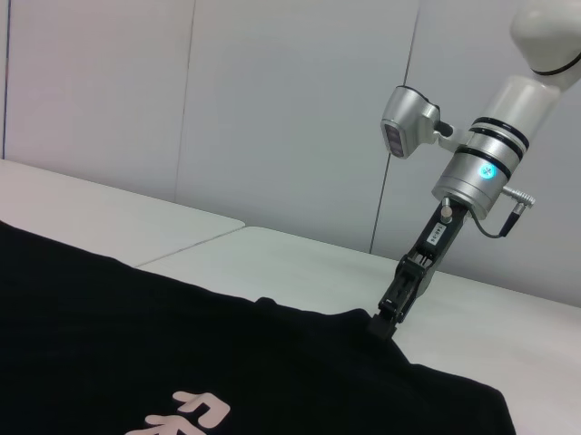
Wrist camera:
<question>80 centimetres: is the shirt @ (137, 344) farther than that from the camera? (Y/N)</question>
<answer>N</answer>
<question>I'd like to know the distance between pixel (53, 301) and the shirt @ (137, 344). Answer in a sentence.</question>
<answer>Pixel (53, 301) and the shirt @ (137, 344) sit about 11.1 centimetres from each other.</answer>
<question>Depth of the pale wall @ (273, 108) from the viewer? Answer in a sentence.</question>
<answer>By my estimate, the pale wall @ (273, 108) is 86.8 centimetres from the camera.</answer>
